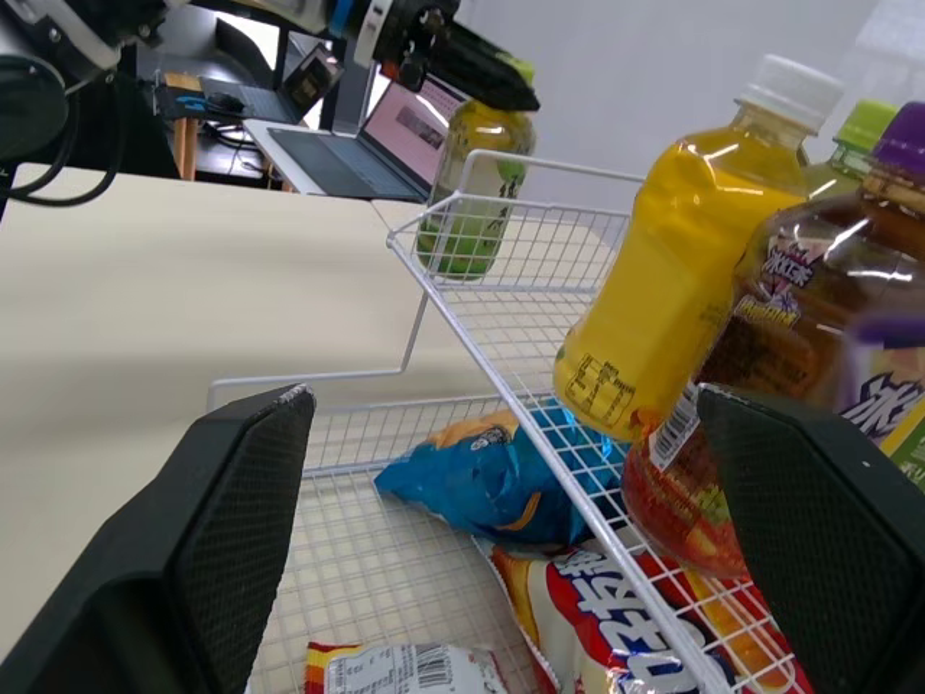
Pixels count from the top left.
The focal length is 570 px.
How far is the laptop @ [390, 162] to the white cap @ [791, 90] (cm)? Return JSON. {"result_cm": 114.2}
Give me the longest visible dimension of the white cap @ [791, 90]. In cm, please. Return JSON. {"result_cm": 2.7}
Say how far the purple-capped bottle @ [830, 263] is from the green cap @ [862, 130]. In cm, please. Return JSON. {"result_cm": 11.3}
